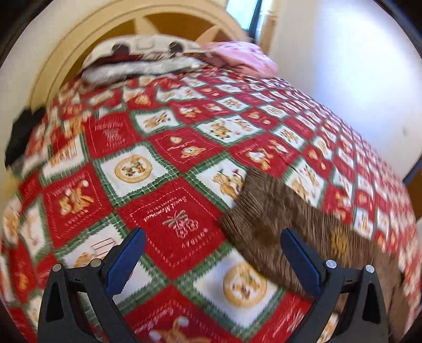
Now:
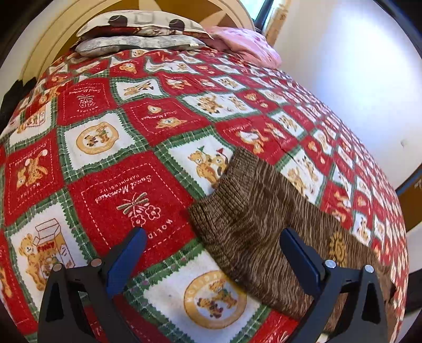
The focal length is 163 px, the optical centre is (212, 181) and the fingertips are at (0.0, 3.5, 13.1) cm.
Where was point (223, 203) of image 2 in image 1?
[244, 213]
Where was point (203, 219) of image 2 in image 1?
[232, 226]
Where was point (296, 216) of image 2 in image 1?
[300, 218]
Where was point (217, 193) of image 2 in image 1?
[239, 205]
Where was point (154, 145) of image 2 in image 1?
[183, 172]
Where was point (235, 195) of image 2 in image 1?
[252, 206]
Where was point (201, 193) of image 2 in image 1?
[227, 207]
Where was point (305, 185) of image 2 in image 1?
[307, 191]
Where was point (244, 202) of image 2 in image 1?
[259, 210]
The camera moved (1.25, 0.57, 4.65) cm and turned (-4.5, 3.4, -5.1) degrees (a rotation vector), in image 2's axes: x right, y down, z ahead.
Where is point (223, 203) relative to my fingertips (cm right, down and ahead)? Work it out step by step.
In image 1: (244, 213)
Lens distortion: small
Corrected for the turn = (244, 213) rotated by (4.5, -3.4, 5.1) degrees = (231, 202)
Parallax in x = 231 - 223 = 8 px, too small to triangulate
Depth by eye ~ 13.6 cm
Right of the camera = (x - centre x) * depth / focal length = (223 - 212) * 13.6 / 163 = 0.9 cm
Down from the camera = (y - centre y) * depth / focal length = (203 - 181) * 13.6 / 163 = 1.8 cm
From the fingertips = (right, down, depth) - fingertips = (0.9, 1.8, 13.6) - (0.0, 3.5, 13.1) = (0.9, -1.7, 0.5) cm
Between the fingers? maybe
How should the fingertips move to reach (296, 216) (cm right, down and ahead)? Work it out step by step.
In image 1: (300, 218)
Lens distortion: too large to triangulate
Depth by eye ~ 16.5 cm
Right of the camera ~ 9.5 cm
Down from the camera ~ 4.0 cm
From the fingertips = (right, down, depth) - fingertips = (9.5, 4.0, 16.5) - (0.0, 3.5, 13.1) = (9.5, 0.5, 3.4) cm
Between the fingers? no
